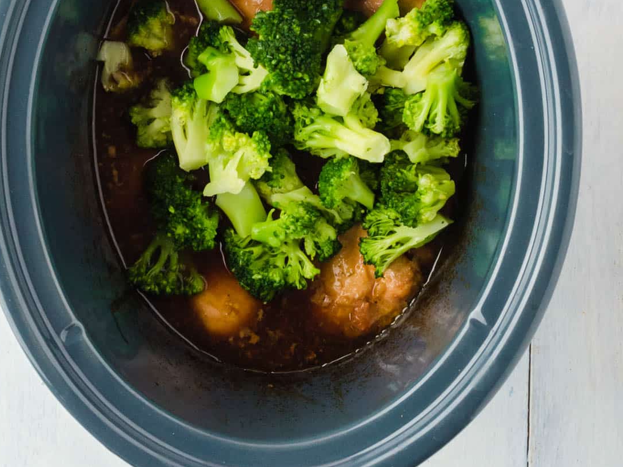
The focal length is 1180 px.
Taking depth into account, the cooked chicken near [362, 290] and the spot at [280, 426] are 3.2 inches apart.
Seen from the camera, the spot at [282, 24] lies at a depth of 21.3 inches.
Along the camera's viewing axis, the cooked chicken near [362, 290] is 23.0 inches out.
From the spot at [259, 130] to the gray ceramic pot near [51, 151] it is 3.8 inches.
